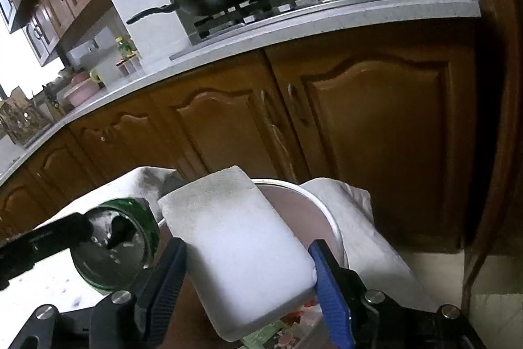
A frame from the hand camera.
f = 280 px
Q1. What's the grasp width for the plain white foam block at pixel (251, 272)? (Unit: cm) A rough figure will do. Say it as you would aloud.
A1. five centimetres

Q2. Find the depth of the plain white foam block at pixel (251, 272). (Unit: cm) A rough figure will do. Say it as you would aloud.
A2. ten centimetres

